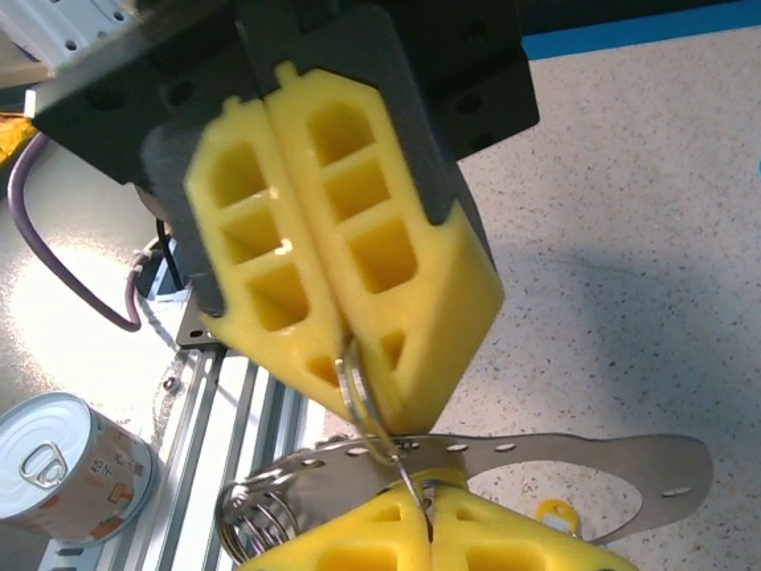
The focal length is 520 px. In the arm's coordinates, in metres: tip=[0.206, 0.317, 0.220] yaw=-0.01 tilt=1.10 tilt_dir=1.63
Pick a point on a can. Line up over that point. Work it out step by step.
Can: at (77, 476)
Spot straight below the gripper: below the picture
Gap right in the picture: about -0.214 m
Gap up in the picture: about 0.072 m
Picture right, in the arm's axes = (cos(yaw), sin(yaw)) = (cos(-0.01), sin(-0.01)) = (1.000, -0.010)
Picture up, in the arm's axes = (-sin(yaw), cos(yaw)) = (0.010, 1.000)
Move = gap right * picture right + gap up * picture up = -0.214 * (1.000, -0.010) + 0.072 * (0.010, 1.000) = (-0.213, 0.074) m
Goal = tip + move = (0.206, 0.317) + (-0.213, 0.074) = (-0.007, 0.391) m
Length of the move = sqrt((-0.213)^2 + 0.074^2) = 0.225 m
Lined up already (within 0.02 m)? 0.225 >= 0.02, so no
